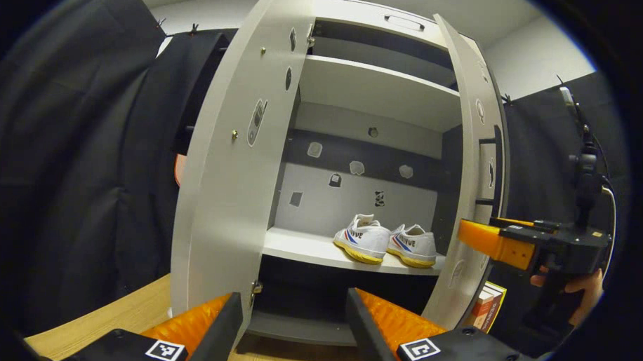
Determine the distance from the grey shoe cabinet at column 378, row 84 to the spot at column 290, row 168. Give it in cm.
37.8
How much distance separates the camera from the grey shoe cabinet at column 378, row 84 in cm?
51.3
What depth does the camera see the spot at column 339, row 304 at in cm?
51.5
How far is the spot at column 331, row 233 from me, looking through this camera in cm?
67.3
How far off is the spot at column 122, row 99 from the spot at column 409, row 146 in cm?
112.3
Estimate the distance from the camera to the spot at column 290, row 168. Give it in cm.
67.7
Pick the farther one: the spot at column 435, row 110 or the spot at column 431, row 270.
spot at column 435, row 110
